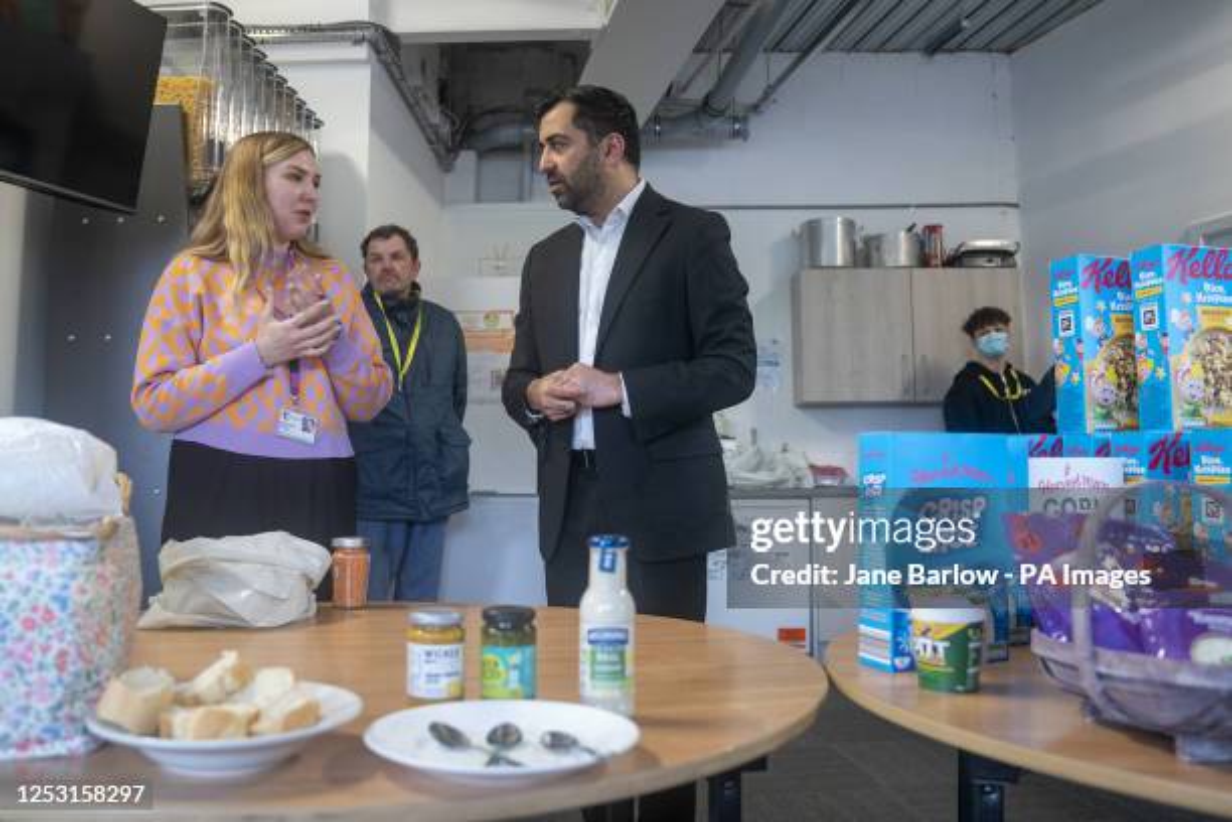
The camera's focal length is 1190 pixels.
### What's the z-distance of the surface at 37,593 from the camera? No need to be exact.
about 4 feet

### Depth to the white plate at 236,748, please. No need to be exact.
about 3 feet

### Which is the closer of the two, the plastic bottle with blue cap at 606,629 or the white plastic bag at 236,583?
the plastic bottle with blue cap

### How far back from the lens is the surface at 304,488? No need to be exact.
about 7 feet

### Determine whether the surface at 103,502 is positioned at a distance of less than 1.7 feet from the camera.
no

